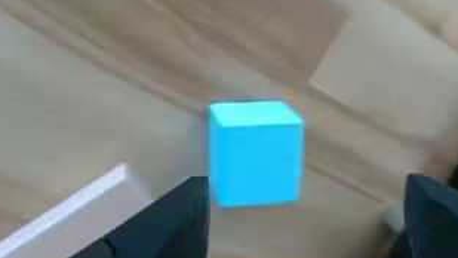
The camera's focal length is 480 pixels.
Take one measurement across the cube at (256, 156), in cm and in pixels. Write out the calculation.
Real size ~ 3.8 cm
Opposite edges: (256, 103), (256, 205)
Size in pixels = 205 - 103 = 102 px
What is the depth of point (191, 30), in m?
0.182
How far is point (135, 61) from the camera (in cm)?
17.9
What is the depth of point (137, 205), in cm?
19.2
